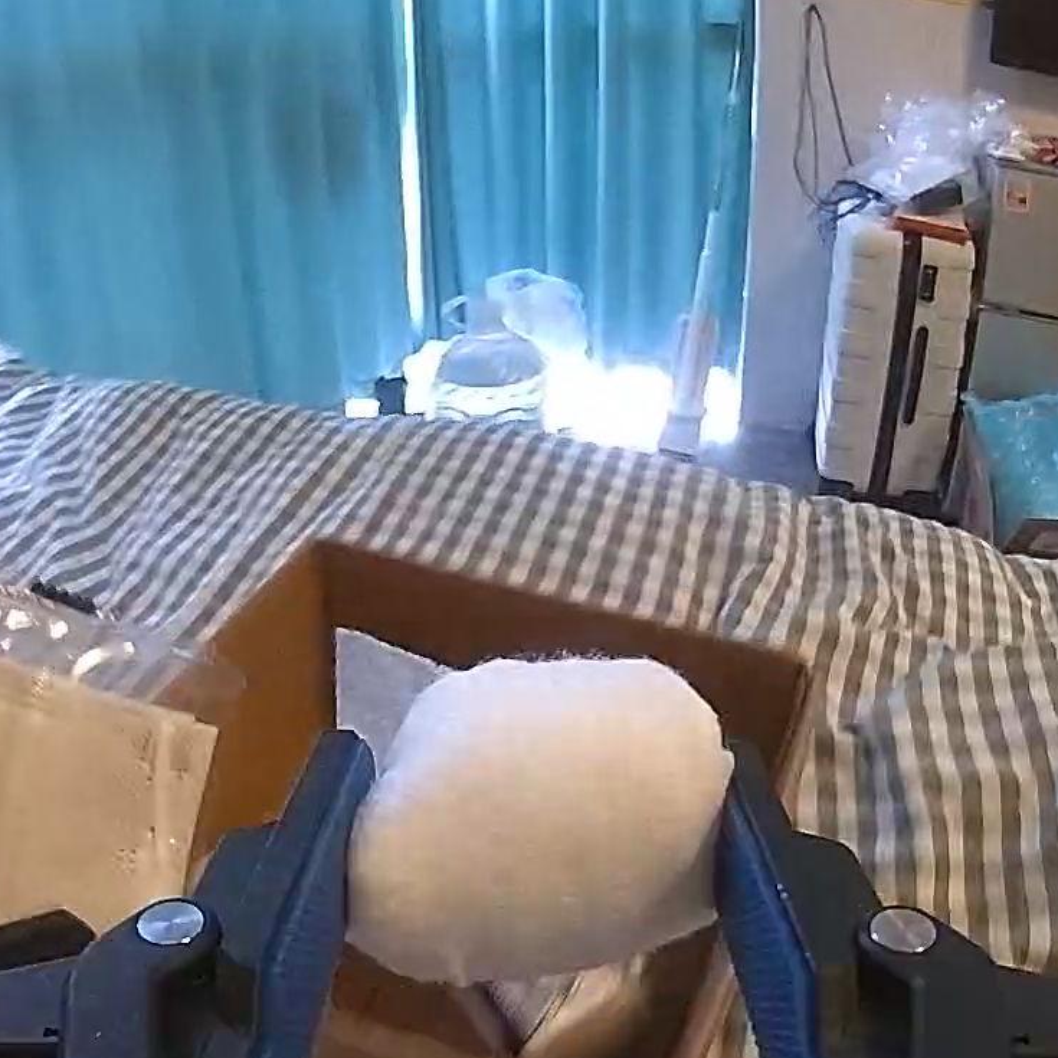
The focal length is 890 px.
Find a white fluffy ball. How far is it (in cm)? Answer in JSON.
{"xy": [534, 829], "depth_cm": 9.9}
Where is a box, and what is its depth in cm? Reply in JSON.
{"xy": [398, 1050], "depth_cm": 20.0}
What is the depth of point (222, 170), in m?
1.56
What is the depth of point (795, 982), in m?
0.07
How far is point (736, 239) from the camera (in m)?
2.11
